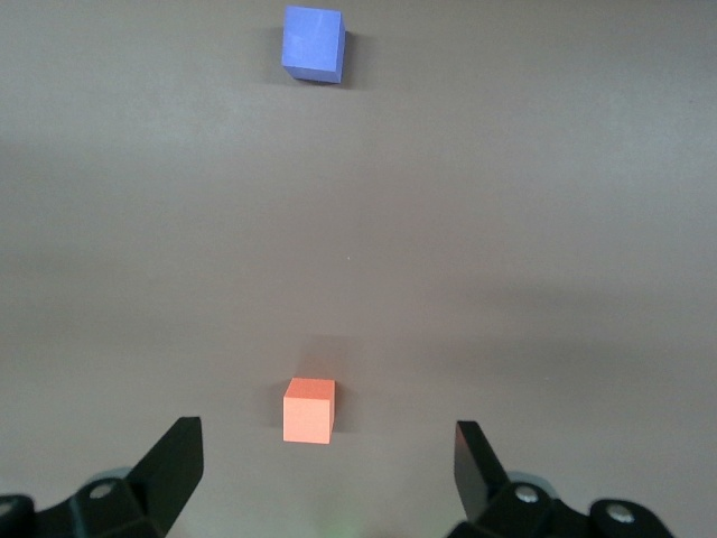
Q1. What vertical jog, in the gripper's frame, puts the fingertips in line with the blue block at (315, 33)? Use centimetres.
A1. up 27.8

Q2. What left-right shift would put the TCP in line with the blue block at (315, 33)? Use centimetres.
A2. left 3.5

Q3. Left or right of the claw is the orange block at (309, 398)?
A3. left

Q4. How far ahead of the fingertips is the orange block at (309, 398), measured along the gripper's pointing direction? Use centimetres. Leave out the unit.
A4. 38.2

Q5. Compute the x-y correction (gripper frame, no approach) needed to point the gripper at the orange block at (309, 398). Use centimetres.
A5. left 5.2, down 15.1

